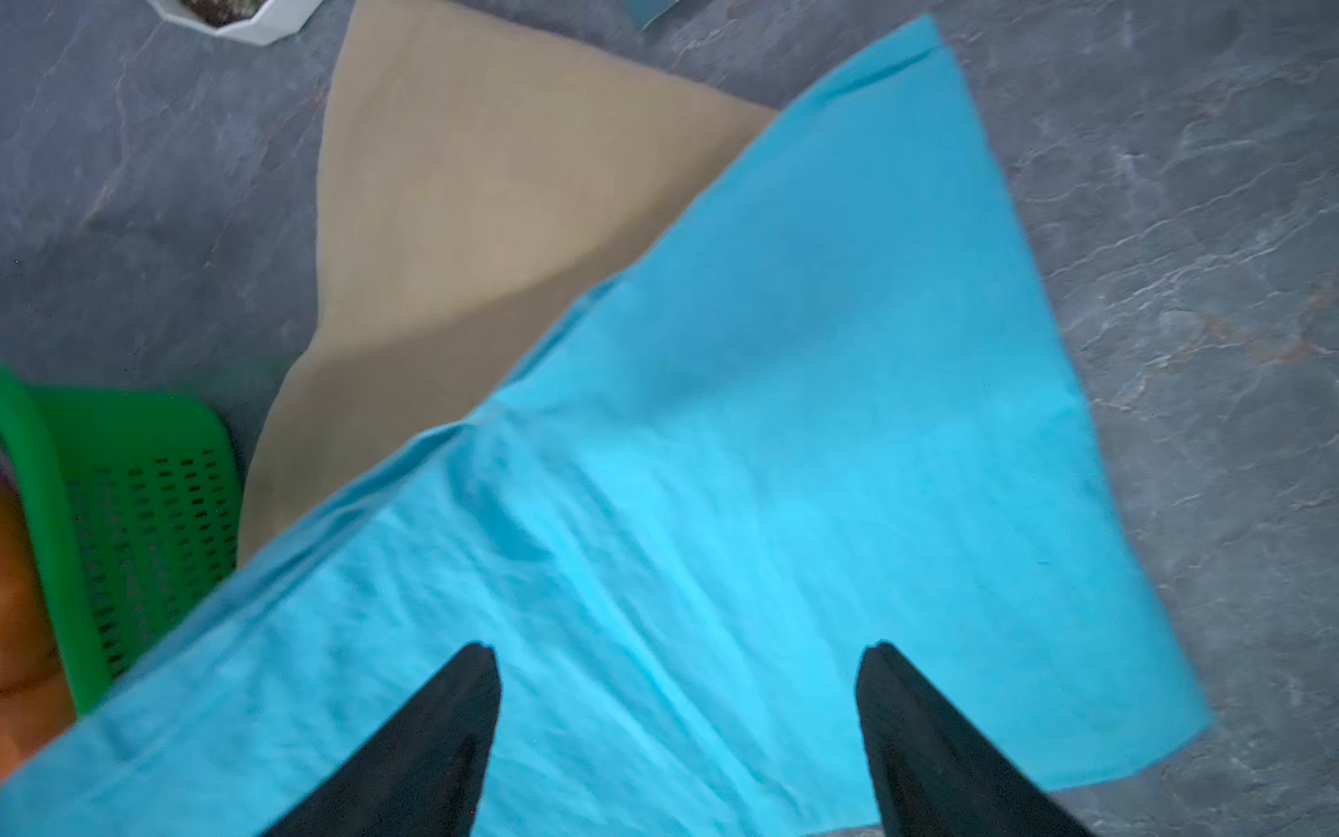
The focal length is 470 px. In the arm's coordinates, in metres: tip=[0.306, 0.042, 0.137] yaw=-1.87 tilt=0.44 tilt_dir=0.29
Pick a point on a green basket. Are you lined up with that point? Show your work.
Green basket: at (123, 460)
Spot straight below the gripper: (738, 502)
Gap right in the picture ≈ -0.307 m
Gap up in the picture ≈ 0.011 m
Picture right, in the arm's axes = (cos(yaw), sin(yaw)) = (cos(-1.87), sin(-1.87)) = (-0.295, -0.956)
Picture up, in the arm's axes = (-sin(yaw), cos(yaw)) = (0.956, -0.295)
Move = gap right × picture right + gap up × picture up = -0.307 × (-0.295, -0.956) + 0.011 × (0.956, -0.295) = (0.101, 0.290) m
New position = tip + move = (0.306, 0.042) + (0.101, 0.290) = (0.407, 0.332) m
Length of the move = √(0.101² + 0.290²) = 0.307 m
Lined up (within 0.02 m)? 0.307 ≥ 0.02, so no
